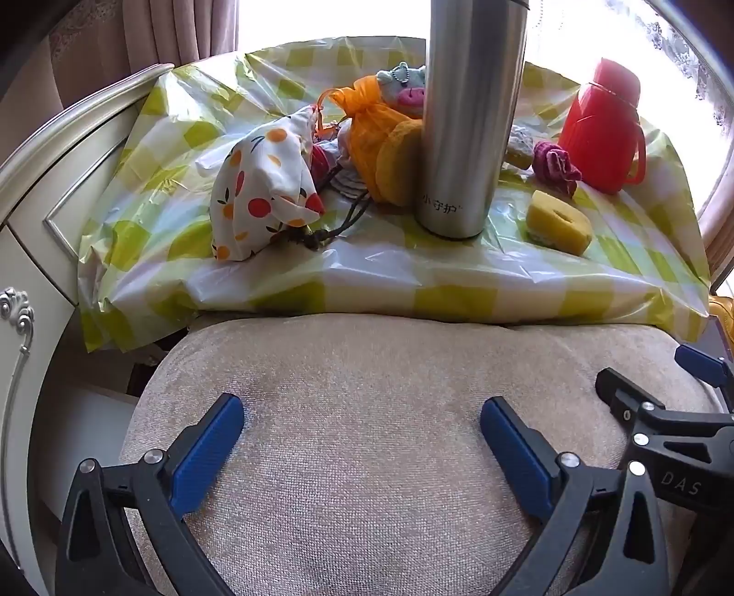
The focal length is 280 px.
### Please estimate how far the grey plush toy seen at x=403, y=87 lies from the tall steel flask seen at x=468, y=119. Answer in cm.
10.1 cm.

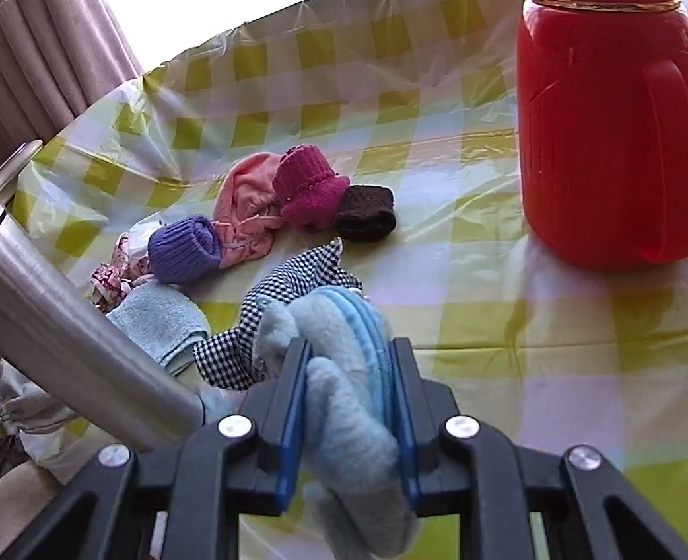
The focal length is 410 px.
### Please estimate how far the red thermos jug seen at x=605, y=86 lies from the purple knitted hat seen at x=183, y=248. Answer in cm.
33.2 cm.

